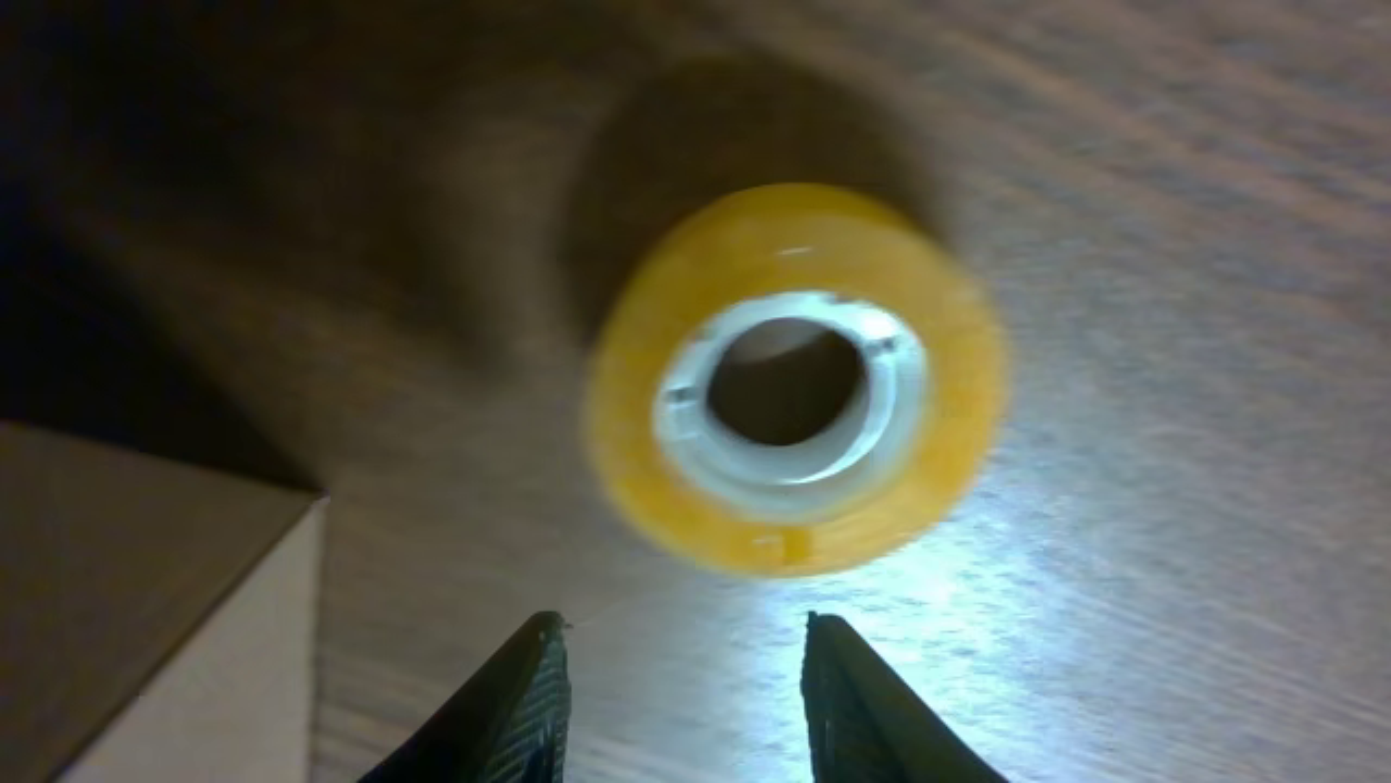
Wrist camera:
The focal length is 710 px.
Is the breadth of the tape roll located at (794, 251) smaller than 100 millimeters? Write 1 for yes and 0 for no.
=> 1
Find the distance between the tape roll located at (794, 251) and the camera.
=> 9.5 centimeters.
